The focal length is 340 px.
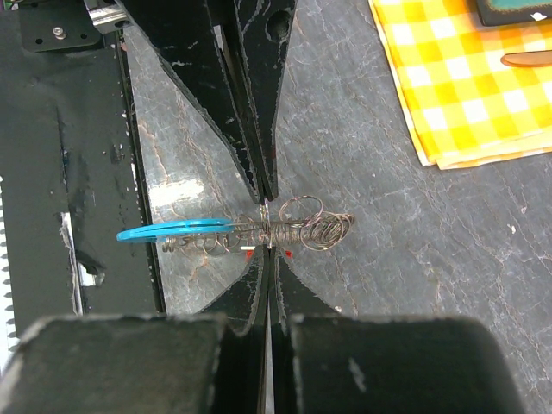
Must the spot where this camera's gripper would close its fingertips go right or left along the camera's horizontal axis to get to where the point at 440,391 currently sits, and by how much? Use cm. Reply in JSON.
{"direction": "right", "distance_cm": 1.7}

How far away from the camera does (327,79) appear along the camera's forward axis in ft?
1.150

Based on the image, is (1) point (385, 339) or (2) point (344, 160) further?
(2) point (344, 160)

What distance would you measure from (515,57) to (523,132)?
0.090 meters

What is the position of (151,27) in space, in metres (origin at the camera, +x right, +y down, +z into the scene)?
(-0.030, -0.045, 0.083)

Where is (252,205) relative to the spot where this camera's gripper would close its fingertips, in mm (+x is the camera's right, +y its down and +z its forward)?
(-19, -23, 169)

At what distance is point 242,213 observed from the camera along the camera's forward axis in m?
0.315

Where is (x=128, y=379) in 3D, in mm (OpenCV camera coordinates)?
(-13, 16, 30)

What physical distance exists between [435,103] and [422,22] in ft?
0.321

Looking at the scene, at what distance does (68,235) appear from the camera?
0.958 feet

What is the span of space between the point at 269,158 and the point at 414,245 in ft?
0.799

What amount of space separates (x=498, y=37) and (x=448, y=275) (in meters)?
0.277

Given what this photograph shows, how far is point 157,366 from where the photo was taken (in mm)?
31

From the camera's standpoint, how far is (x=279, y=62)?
104 mm

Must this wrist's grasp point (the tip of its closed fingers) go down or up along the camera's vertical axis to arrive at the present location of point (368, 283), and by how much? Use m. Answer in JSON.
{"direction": "down", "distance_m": 0.050}

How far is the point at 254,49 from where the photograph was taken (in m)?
0.097

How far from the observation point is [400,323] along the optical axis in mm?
34

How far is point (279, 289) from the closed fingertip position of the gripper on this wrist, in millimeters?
53

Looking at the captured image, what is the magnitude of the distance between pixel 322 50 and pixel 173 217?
0.761 ft

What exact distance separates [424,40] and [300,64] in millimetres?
142

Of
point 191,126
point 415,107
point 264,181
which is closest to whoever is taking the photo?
point 264,181

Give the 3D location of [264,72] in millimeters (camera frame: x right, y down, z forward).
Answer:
(-3, -42, 104)

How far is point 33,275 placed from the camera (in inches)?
11.13

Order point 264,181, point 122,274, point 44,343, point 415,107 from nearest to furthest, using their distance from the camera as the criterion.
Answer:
point 44,343 → point 264,181 → point 122,274 → point 415,107

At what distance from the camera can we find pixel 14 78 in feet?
1.028

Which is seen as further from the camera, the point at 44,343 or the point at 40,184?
the point at 40,184
